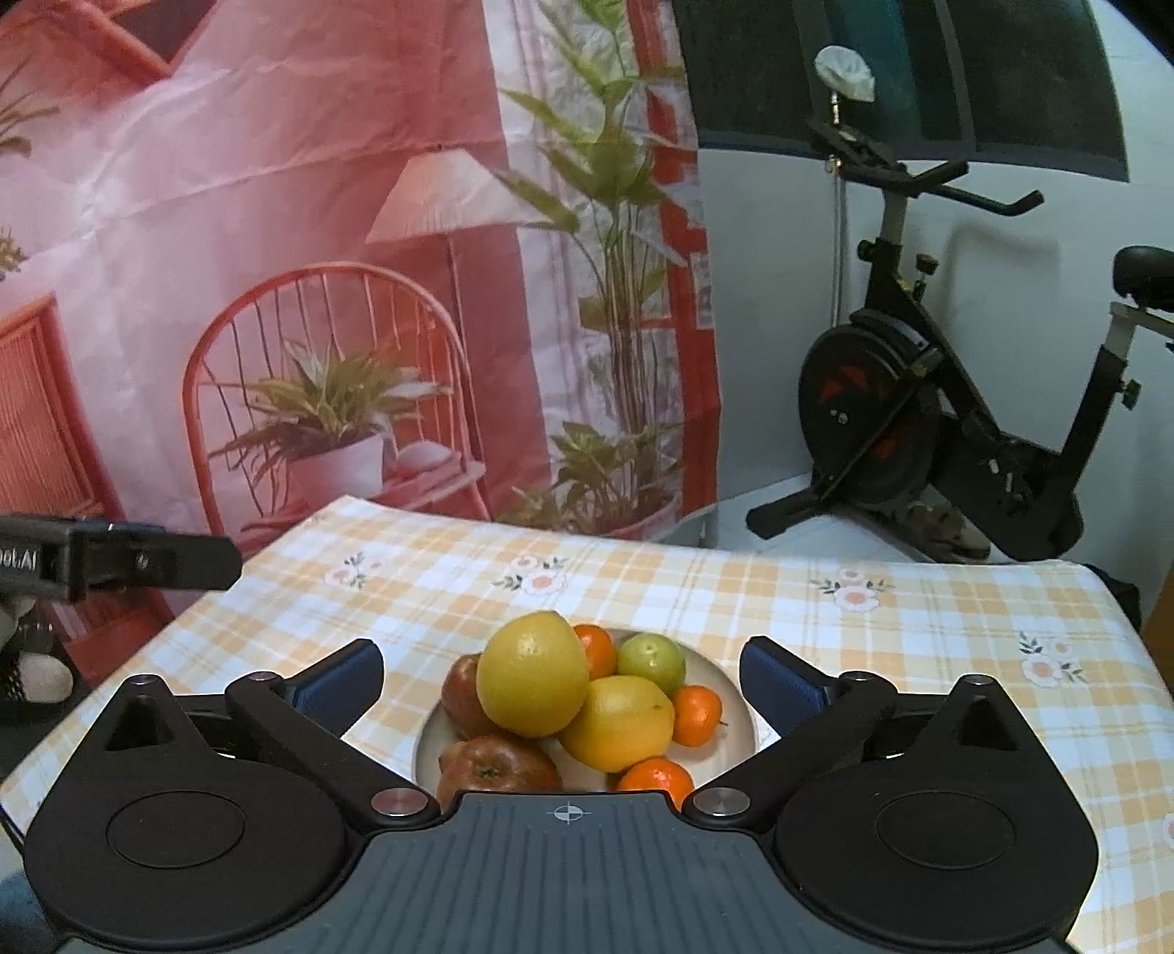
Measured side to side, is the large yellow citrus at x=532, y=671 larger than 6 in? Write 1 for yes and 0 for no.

0

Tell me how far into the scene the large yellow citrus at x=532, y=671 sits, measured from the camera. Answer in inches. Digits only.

9.7

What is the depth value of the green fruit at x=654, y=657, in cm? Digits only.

30.9

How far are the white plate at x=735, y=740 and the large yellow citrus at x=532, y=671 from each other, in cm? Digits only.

13.0

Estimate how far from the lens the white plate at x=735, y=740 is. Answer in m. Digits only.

0.282

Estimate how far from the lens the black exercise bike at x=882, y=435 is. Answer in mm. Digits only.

1134

